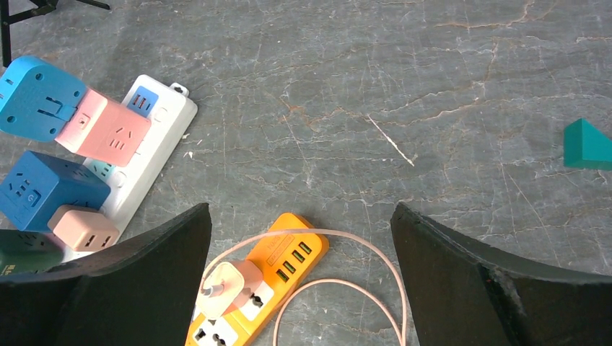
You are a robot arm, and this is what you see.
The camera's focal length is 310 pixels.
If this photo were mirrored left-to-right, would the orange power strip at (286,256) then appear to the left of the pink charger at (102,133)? yes
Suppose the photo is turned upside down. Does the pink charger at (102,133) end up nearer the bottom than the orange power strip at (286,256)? yes
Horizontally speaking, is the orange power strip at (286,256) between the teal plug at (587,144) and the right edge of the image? no
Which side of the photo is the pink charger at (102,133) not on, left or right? right
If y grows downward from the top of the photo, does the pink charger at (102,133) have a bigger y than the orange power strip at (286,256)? no
